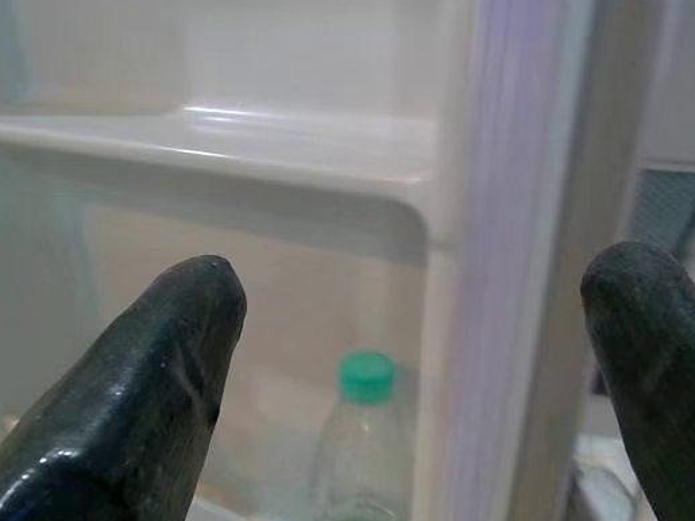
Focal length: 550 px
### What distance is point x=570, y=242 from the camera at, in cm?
21.7

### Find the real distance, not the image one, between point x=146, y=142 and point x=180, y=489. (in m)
0.212

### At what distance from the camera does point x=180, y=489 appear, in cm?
7.2

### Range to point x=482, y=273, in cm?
20.8

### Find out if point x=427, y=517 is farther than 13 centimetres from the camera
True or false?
True.

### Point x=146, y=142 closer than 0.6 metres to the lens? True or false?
True.

